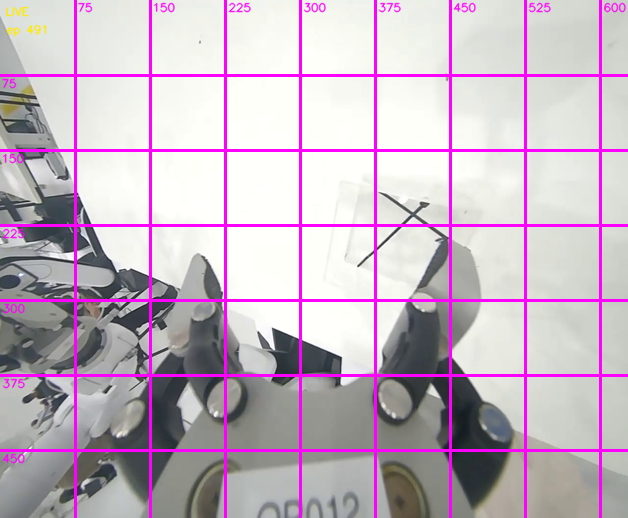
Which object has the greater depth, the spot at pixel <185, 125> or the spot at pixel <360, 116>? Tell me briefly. The more distant is the spot at pixel <185, 125>.
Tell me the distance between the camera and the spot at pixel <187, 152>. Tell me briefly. It's about 294 millimetres away.
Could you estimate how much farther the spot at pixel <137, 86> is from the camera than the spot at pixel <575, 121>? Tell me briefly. Around 169 millimetres, I think.
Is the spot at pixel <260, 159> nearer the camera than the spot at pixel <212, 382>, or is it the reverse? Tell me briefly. Closer: the spot at pixel <212, 382>
